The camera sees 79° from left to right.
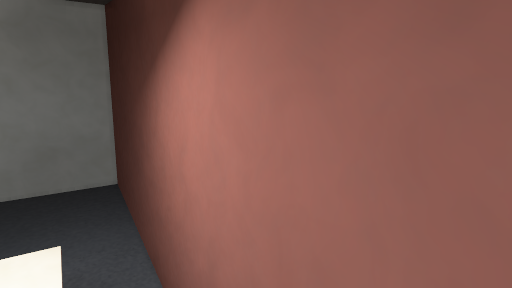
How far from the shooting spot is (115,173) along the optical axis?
16.311 feet

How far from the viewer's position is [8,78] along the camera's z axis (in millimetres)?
3947

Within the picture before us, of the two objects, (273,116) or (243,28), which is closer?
(273,116)

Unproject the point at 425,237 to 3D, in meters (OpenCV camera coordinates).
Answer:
(0.366, 0.202, 0.675)

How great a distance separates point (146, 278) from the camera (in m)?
3.059

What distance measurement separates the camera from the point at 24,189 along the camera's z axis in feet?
14.357

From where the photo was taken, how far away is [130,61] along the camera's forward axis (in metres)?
3.165

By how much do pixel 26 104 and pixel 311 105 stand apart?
4522 mm

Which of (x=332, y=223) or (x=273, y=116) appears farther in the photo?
(x=273, y=116)

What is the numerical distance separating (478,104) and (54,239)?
4.191 meters

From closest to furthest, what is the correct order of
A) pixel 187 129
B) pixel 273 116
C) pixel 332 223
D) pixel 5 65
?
pixel 332 223
pixel 273 116
pixel 187 129
pixel 5 65

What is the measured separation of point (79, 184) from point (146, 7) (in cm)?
338.4

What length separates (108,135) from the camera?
4.758 meters

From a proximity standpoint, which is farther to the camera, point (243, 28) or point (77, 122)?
point (77, 122)

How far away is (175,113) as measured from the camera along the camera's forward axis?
81.87 inches

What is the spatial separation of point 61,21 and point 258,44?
4.059m

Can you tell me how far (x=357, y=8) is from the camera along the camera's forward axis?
0.764m

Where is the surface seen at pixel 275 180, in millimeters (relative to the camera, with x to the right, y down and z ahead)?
(72, 134, 1146)

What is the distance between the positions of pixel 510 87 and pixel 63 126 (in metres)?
5.004

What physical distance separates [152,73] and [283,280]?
192.7cm

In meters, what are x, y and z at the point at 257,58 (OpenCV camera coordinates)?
(0.006, -0.319, 1.166)

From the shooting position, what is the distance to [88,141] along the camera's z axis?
463.5cm

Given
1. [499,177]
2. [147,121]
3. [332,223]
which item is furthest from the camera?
[147,121]
